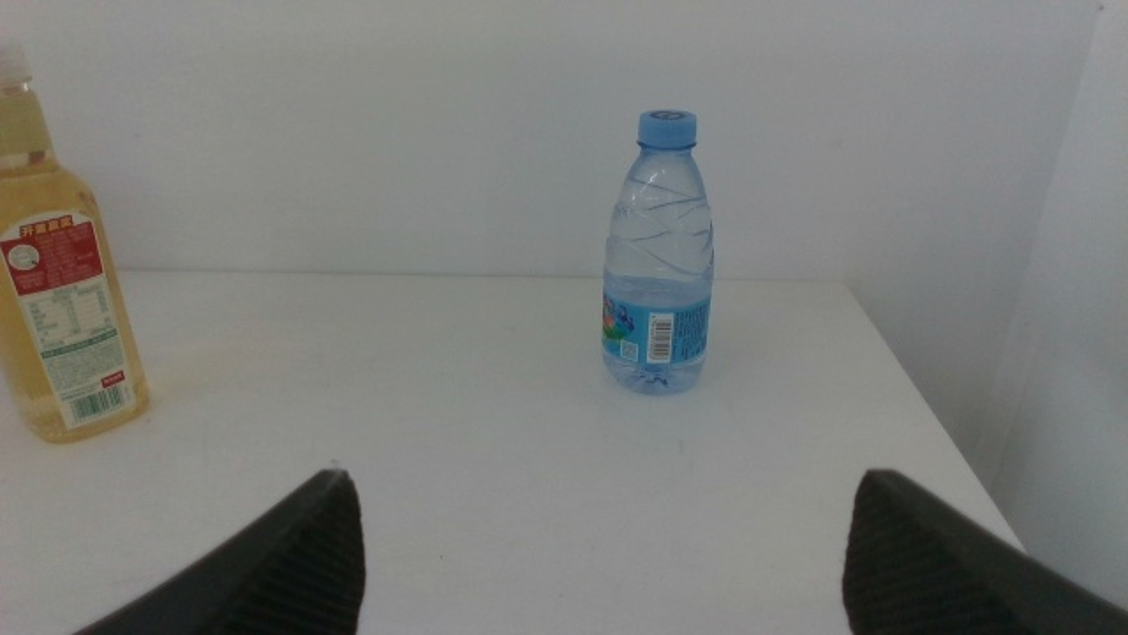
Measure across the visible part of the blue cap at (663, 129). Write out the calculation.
True size ≈ 3.0 cm
Edges: (638, 129), (695, 129)
Size in the image = 695 - 638 = 57 px
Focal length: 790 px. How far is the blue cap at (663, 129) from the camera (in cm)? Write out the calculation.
Depth = focal length × true size / size in the image = 790 × 3.0 / 57 = 41.6 cm
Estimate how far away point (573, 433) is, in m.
0.451
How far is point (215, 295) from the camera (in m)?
0.612
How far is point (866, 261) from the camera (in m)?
0.635
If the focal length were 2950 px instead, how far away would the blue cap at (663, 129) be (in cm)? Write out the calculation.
Depth = focal length × true size / size in the image = 2950 × 3.0 / 57 = 155.3 cm
